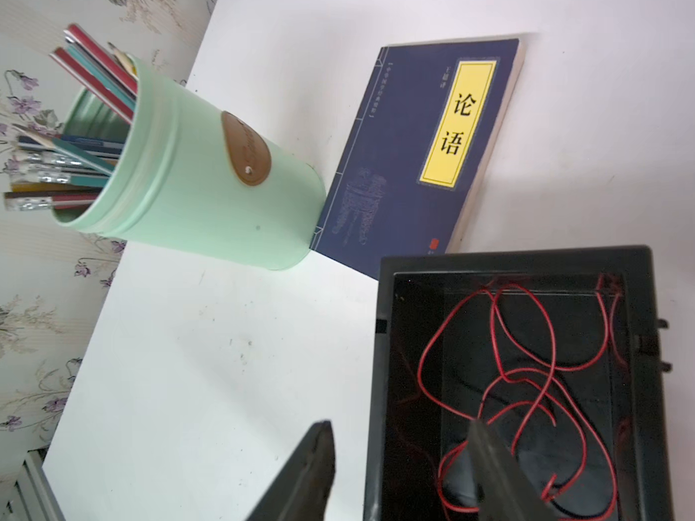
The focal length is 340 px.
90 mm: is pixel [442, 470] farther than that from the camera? yes
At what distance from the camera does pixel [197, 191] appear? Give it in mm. roughly 225 mm
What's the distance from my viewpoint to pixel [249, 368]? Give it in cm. roughly 33.7 cm
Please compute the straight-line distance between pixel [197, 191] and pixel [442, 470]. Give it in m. roughly 0.228 m
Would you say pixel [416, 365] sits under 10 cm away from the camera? no
